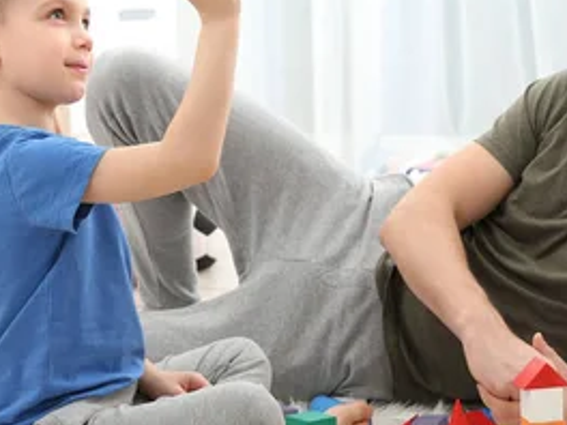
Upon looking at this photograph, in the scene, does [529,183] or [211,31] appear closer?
[211,31]

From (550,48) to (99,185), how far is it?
2.79 meters

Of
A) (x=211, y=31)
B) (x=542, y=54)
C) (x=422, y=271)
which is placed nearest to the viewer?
(x=211, y=31)

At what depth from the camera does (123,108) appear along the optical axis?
1.99m

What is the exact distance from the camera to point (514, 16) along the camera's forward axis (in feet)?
13.4

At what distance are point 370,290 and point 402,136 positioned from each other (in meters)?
2.46

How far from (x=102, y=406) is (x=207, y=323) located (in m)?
0.40

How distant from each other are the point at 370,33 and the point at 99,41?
2.80ft

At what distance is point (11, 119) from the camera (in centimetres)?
154

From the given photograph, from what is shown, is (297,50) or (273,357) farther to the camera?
(297,50)

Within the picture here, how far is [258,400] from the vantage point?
1537mm

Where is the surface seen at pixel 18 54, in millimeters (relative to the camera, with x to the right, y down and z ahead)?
(-262, -156, 1524)

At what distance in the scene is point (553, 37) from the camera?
4.05 m

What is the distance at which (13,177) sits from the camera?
58.0 inches

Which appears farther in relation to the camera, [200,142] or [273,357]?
[273,357]

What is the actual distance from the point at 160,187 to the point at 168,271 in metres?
0.68

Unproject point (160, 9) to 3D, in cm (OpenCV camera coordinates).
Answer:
(-40, -66, 494)

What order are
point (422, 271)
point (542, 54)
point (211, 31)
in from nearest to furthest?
1. point (211, 31)
2. point (422, 271)
3. point (542, 54)

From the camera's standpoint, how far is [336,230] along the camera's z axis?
1.96 metres

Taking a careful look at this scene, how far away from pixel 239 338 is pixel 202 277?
4.34ft

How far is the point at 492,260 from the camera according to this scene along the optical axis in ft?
6.06

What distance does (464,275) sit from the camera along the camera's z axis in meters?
1.75

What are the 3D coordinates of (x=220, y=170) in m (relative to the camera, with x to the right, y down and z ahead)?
(-0.08, -0.05, 1.97)
